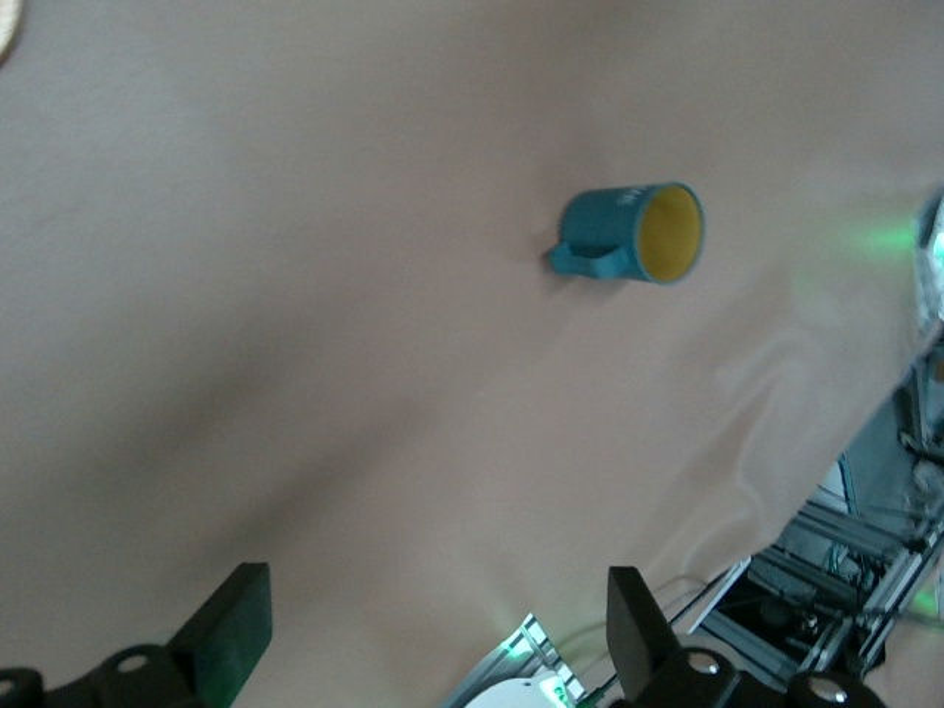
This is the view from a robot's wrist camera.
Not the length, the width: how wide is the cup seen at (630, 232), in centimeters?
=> 7.2 cm.
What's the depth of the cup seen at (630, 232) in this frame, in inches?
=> 17.0 in.
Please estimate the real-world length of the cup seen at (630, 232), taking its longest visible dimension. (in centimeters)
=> 11.9 cm.
